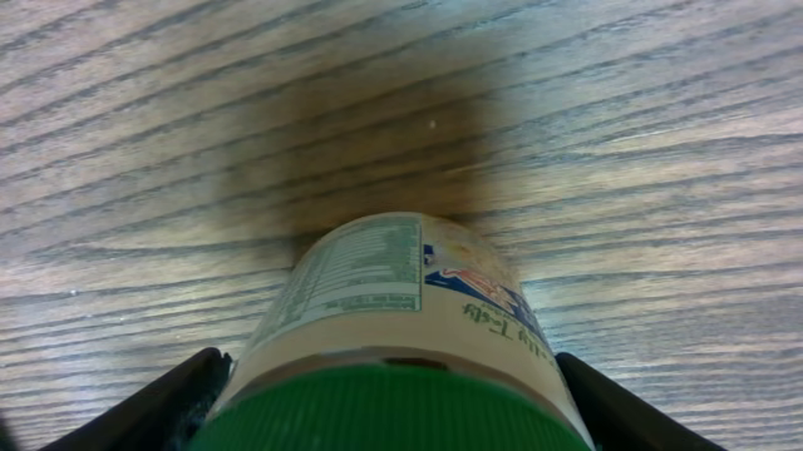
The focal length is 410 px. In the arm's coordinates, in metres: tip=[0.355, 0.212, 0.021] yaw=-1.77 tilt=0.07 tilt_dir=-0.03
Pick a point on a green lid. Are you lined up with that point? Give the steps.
Green lid: pixel (372, 407)
Spot straight below the gripper: (399, 306)
Error right in the image ~ -0.003 m
Error up in the image ~ 0.023 m, ignoring height (the point only appears below the landing spot because of the viewpoint)
Image right, in the arm's axes = (cos(yaw), sin(yaw)) = (cos(-1.77), sin(-1.77)) = (-0.198, -0.980)
Image up, in the arm's axes = (-sin(yaw), cos(yaw)) = (0.980, -0.198)
Move = error right * image right + error up * image up = -0.003 * (-0.198, -0.980) + 0.023 * (0.980, -0.198) = (0.023, -0.002) m
Target = tip + move = (0.355, 0.212) + (0.023, -0.002) = (0.378, 0.210) m
Distance to move = sqrt(0.023**2 + (-0.002)**2) = 0.023 m
Lined up (within 0.02 m)? 0.023 >= 0.02, so no
